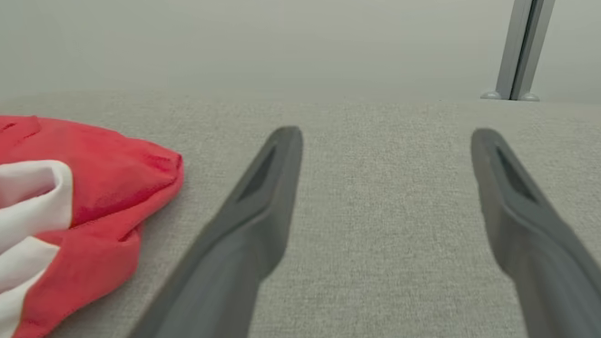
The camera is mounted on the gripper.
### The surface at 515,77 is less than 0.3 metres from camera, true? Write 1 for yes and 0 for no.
0

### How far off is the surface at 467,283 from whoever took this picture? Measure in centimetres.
23.9 centimetres

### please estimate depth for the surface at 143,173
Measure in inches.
10.9 inches

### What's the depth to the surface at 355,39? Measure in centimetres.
70.5 centimetres

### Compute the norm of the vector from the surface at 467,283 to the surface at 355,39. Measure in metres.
0.540 metres

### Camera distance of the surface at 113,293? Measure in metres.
0.259 metres

